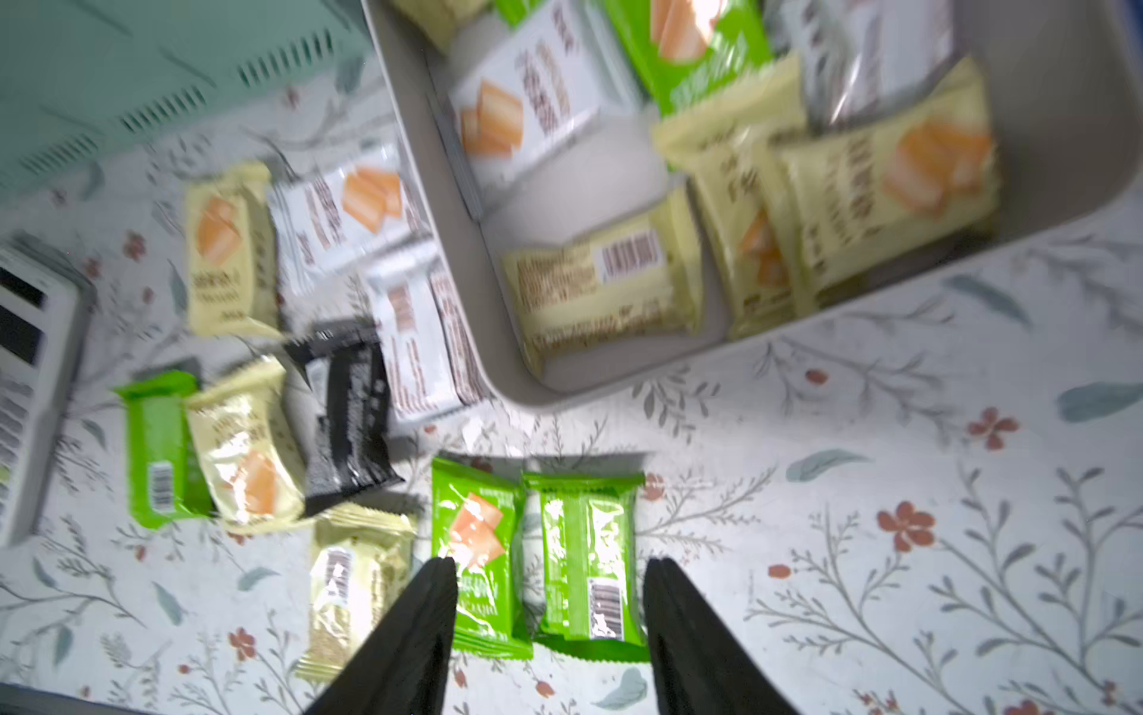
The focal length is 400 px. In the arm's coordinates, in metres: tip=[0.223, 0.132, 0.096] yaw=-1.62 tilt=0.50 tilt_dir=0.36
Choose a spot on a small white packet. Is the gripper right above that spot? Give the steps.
Small white packet: pixel (347, 214)
Going straight down, the gripper lands at: (596, 472)
Error right in the picture ≈ -0.118 m
Error up in the picture ≈ 0.108 m
Picture right, in the arm's axes = (cos(yaw), sin(yaw)) = (cos(-1.62), sin(-1.62)) = (-0.049, -0.999)
Picture up, in the arm's axes = (-sin(yaw), cos(yaw)) = (0.999, -0.049)
Move = error right · picture right + error up · picture up = -0.118 · (-0.049, -0.999) + 0.108 · (0.999, -0.049) = (0.114, 0.113) m
Goal = tip + move = (0.223, 0.132) + (0.114, 0.113) = (0.337, 0.245) m
Distance to move = √(0.114² + 0.113²) = 0.161 m
Lined up (within 0.02 m)? 0.161 ≥ 0.02, so no
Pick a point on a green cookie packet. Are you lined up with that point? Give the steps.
Green cookie packet: pixel (696, 43)
Going straight down, the gripper lands at: (596, 472)
Error right in the picture ≈ 0.038 m
Error up in the picture ≈ 0.153 m
Picture right, in the arm's axes = (cos(yaw), sin(yaw)) = (cos(-1.62), sin(-1.62)) = (-0.049, -0.999)
Picture up, in the arm's axes = (-sin(yaw), cos(yaw)) = (0.999, -0.049)
Move = error right · picture right + error up · picture up = 0.038 · (-0.049, -0.999) + 0.153 · (0.999, -0.049) = (0.151, -0.045) m
Goal = tip + move = (0.223, 0.132) + (0.151, -0.045) = (0.374, 0.087) m
Distance to move = √(0.151² + (-0.045)²) = 0.158 m
Lined up (within 0.02 m)? 0.158 ≥ 0.02, so no
